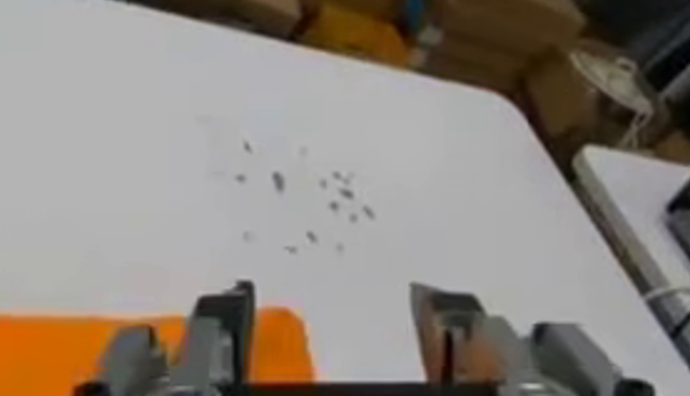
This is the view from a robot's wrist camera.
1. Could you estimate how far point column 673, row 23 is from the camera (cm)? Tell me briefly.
The z-distance from the camera to point column 673, row 23 is 278.6 centimetres.
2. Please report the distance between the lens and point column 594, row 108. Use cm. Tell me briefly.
From the lens, point column 594, row 108 is about 232.5 centimetres away.
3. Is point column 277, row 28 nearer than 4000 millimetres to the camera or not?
yes
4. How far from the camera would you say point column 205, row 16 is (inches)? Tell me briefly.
Point column 205, row 16 has a depth from the camera of 68.7 inches.
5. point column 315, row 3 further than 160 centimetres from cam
yes
